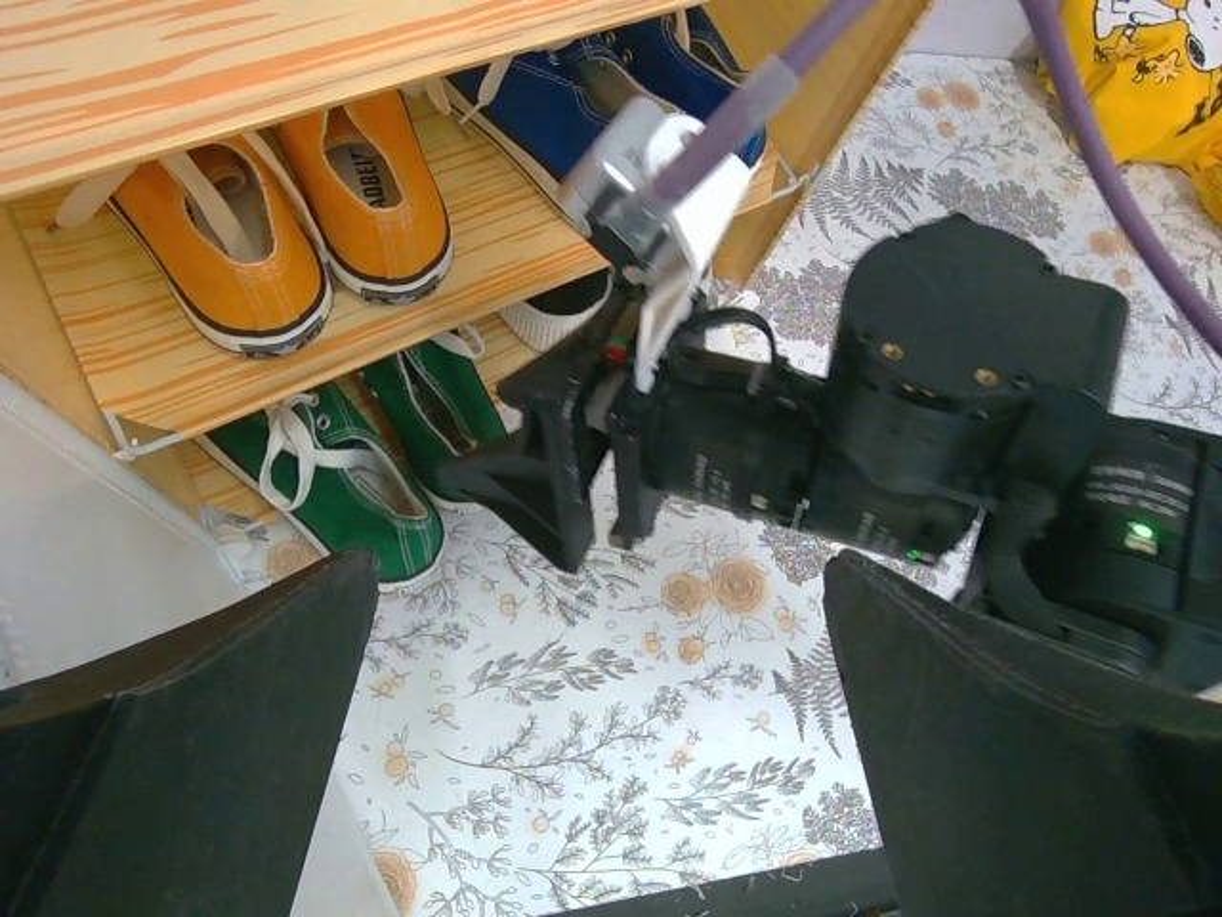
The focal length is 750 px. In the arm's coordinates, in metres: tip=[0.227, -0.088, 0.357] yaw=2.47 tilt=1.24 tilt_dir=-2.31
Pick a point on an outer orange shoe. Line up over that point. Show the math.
Outer orange shoe: pixel (354, 153)
Going straight down, the gripper lands at: (500, 689)
Gap right in the picture: about -0.092 m
Gap up in the picture: about 0.225 m
Picture right, in the arm's axes = (cos(yaw), sin(yaw)) = (cos(2.47), sin(2.47)) = (-0.783, 0.622)
Picture up, in the arm's axes = (-sin(yaw), cos(yaw)) = (-0.622, -0.783)
Move = gap right * picture right + gap up * picture up = -0.092 * (-0.783, 0.622) + 0.225 * (-0.622, -0.783) = (-0.068, -0.233) m
Target = tip + move = (0.227, -0.088) + (-0.068, -0.233) = (0.159, -0.321) m
Distance to move = sqrt((-0.068)^2 + (-0.233)^2) = 0.243 m
Lined up before moving (within 0.02 m)? 0.243 >= 0.02, so no
